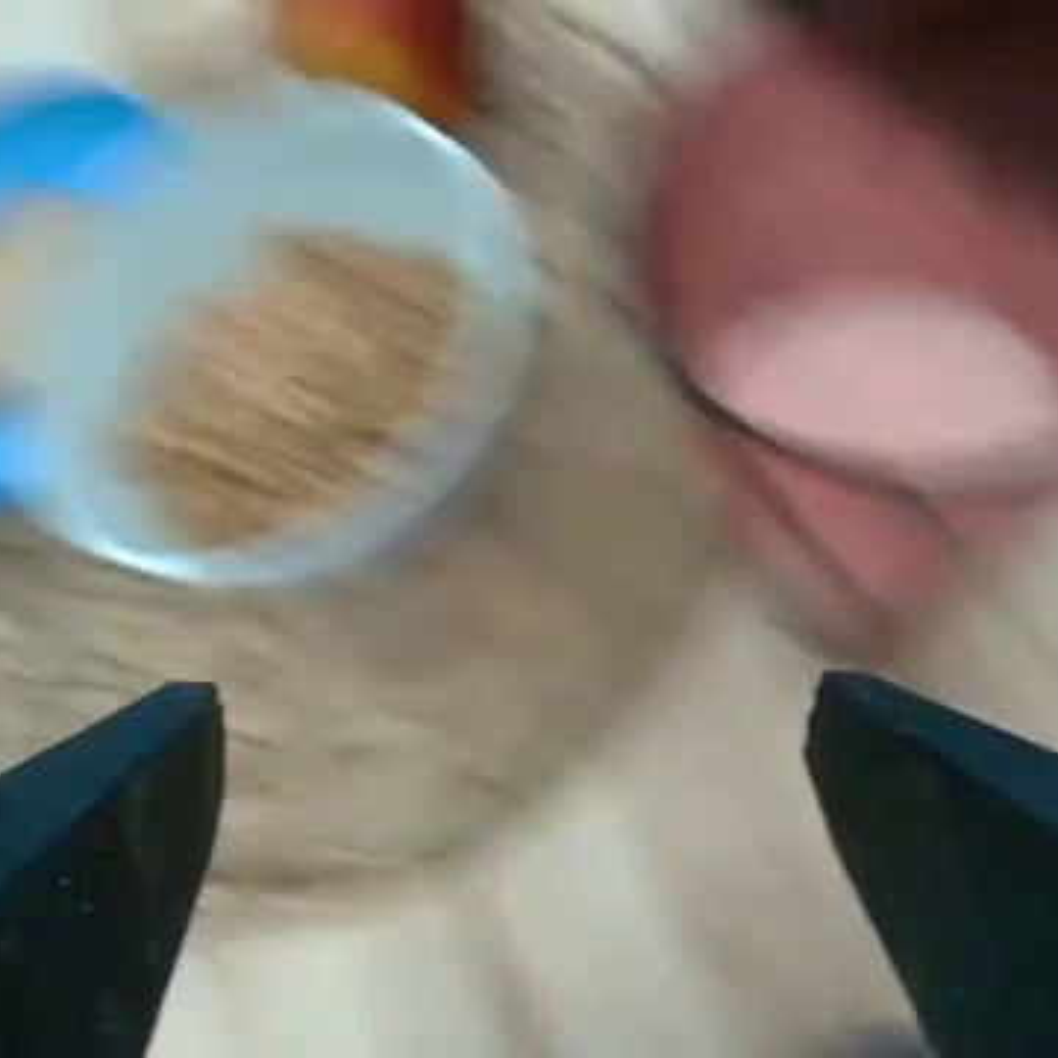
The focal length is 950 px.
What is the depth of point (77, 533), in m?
0.246
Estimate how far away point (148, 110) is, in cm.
37.7
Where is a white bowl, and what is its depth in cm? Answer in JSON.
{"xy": [324, 160], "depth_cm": 29.4}
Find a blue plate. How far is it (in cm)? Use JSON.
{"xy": [66, 136], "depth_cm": 39.5}
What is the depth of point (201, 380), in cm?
29.6
